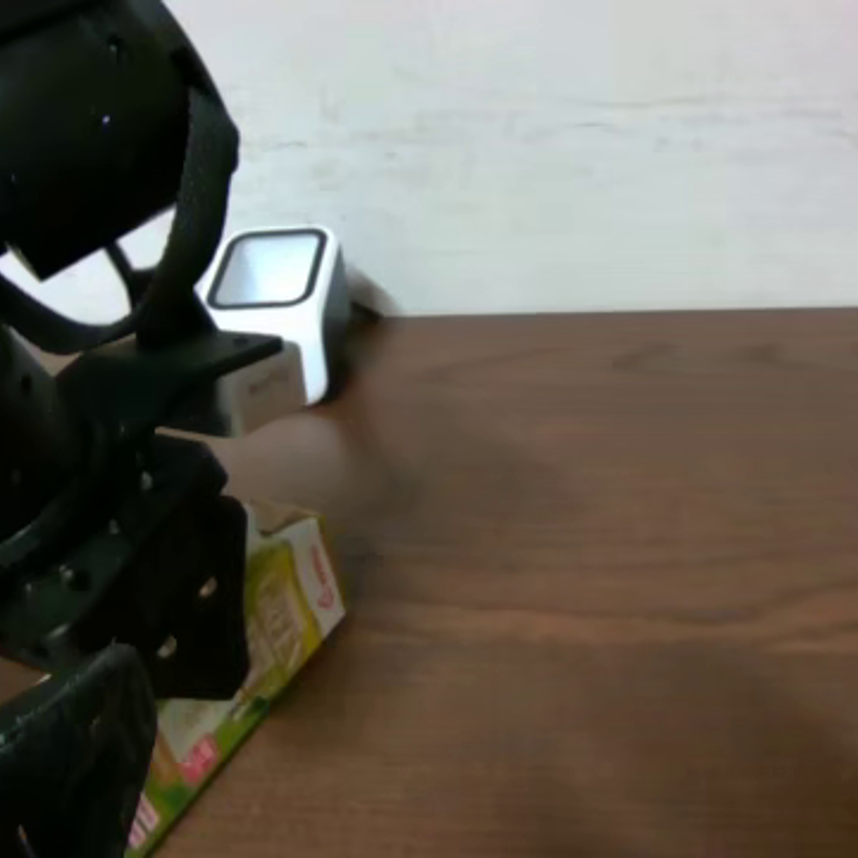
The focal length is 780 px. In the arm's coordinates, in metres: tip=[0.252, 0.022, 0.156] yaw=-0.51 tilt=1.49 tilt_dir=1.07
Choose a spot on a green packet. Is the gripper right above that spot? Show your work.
Green packet: at (294, 606)
Spot straight below the gripper: below the image
Offset right in the image ~ -0.104 m
Offset up in the image ~ 0.163 m
Image right, in the arm's axes = (cos(yaw), sin(yaw)) = (cos(-0.51), sin(-0.51)) = (0.873, -0.488)
Image up, in the arm's axes = (-sin(yaw), cos(yaw)) = (0.488, 0.873)
Move = offset right * image right + offset up * image up = -0.104 * (0.873, -0.488) + 0.163 * (0.488, 0.873) = (-0.011, 0.193) m
Goal = tip + move = (0.252, 0.022) + (-0.011, 0.193) = (0.241, 0.215) m
Distance to move = sqrt((-0.011)**2 + 0.193**2) = 0.193 m
Lined up (within 0.02 m)? 0.193 >= 0.02, so no
